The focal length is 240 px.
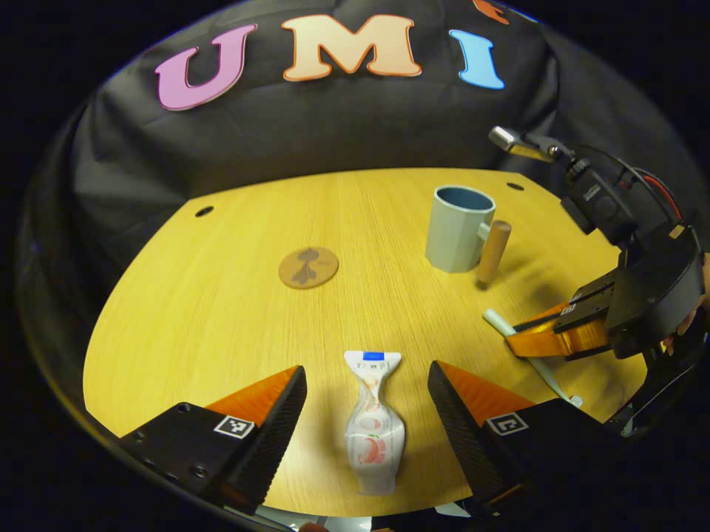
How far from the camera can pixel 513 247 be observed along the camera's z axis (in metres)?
0.341

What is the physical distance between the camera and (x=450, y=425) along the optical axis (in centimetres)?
8.5

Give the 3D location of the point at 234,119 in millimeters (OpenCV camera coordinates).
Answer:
(-314, -426, 437)

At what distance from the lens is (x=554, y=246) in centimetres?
34.1

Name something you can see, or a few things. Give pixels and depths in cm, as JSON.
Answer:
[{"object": "desk", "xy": [190, 309], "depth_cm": 26.4}, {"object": "crumpled white toothpaste tube", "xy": [375, 420], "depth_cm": 14.8}]

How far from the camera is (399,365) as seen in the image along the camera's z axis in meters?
0.202

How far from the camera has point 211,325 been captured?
24.5 centimetres

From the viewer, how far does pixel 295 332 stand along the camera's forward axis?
0.239 meters

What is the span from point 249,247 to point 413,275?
0.267 metres

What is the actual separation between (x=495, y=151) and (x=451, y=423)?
0.851m

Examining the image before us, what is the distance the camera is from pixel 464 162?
0.637m

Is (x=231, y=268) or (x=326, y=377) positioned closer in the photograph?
(x=326, y=377)

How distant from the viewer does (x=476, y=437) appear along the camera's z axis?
59 millimetres

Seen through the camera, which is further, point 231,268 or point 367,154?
point 367,154

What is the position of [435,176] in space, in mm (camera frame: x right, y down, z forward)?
(218, -282, 586)

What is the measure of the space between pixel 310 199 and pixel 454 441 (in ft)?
1.716

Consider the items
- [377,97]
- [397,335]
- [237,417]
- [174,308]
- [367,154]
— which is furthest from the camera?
[367,154]

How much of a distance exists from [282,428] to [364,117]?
2.237 feet
